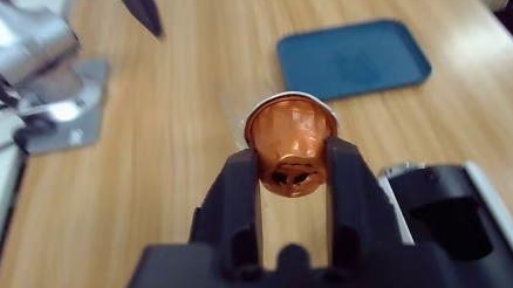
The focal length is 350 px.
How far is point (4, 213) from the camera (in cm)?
46.8
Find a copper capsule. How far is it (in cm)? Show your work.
Position in the image: (287, 129)
Endpoints: (275, 193), (299, 92)
Apparent size = sqrt((299 - 275)**2 + (193 - 92)**2) = 104 px
Physical size ~ 3.6 cm
Distance = focal length * physical size / apparent size = 350 * 3.6 / 104 = 12.1 cm
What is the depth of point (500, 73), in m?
0.56
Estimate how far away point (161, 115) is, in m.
0.54
